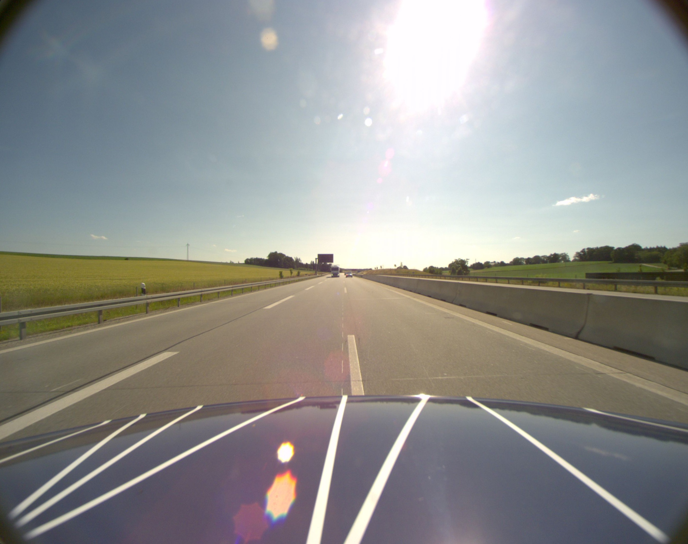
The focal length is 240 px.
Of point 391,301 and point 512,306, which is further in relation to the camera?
point 391,301

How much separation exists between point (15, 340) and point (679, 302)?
24950 millimetres

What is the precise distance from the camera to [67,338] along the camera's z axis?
700cm

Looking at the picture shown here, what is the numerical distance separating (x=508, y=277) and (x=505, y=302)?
846 inches

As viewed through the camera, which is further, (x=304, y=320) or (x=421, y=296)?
(x=421, y=296)

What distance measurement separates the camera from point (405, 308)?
1041 centimetres

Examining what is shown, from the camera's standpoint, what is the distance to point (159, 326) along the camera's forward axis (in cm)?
828

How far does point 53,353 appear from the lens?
5526 mm

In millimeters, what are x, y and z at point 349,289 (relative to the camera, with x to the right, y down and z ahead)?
(384, 1343, 22593)

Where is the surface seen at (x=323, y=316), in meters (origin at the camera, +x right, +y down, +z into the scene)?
(-0.84, 1.59, 9.23)

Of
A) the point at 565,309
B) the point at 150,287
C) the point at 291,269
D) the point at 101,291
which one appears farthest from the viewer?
the point at 291,269

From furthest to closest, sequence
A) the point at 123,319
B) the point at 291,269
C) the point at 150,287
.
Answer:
1. the point at 291,269
2. the point at 150,287
3. the point at 123,319

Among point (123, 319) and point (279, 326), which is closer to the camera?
point (279, 326)

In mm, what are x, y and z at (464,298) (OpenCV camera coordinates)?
(5124, 1014, 10426)

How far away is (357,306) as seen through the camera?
452 inches

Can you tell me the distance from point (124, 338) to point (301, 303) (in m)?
7.53

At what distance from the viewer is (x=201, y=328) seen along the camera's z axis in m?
7.74

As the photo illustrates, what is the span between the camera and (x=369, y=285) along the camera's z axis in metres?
27.3

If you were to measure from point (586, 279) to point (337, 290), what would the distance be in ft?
60.7

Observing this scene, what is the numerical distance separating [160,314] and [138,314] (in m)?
1.90

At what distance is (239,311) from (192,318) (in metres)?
1.97

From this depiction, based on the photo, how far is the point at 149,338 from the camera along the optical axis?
6.62 metres

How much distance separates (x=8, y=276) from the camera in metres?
30.2
